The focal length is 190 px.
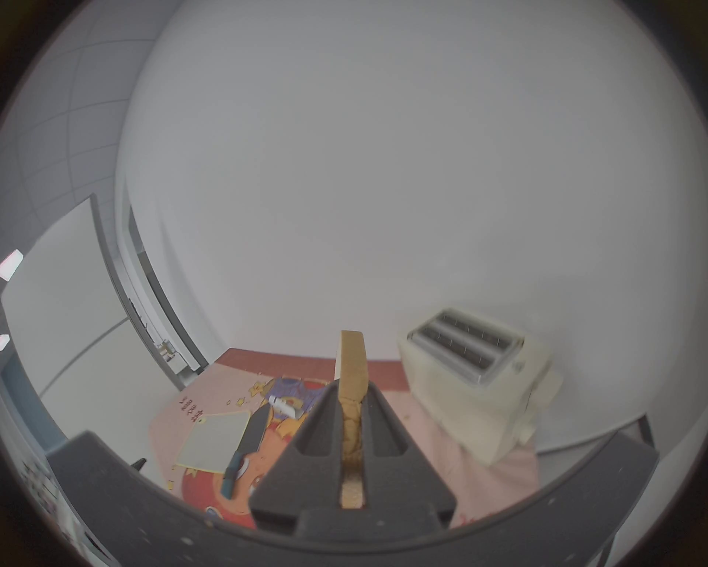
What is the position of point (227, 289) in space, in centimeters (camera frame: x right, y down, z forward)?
(-48.5, 2.4, 65.7)

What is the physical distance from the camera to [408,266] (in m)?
0.355

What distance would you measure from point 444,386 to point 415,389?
0.132m

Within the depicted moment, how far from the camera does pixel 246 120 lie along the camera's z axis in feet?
1.090

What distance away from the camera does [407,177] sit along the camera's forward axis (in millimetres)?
287

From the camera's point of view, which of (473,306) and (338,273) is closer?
(473,306)

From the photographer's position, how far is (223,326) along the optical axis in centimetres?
83.3

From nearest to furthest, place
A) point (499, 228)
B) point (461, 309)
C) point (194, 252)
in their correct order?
point (499, 228)
point (461, 309)
point (194, 252)

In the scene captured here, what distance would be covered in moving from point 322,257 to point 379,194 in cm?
18.4

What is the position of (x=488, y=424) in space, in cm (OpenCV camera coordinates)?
(15.4, 16.0, 15.8)

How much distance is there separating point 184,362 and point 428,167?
11.502ft

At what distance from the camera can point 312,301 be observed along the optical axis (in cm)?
49.5

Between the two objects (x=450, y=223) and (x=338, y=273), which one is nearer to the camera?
(x=450, y=223)

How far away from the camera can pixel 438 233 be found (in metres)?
0.307

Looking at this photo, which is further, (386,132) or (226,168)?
(226,168)

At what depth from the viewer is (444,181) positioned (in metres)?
0.267

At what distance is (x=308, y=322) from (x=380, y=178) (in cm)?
41.7

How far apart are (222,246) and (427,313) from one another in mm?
642

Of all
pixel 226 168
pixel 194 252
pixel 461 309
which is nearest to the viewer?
pixel 461 309

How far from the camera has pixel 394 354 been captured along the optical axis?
0.469 meters

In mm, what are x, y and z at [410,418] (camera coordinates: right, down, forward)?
(109, 259, 312)

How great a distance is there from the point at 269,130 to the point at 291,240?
0.849 ft

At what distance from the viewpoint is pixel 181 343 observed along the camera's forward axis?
84.74 inches
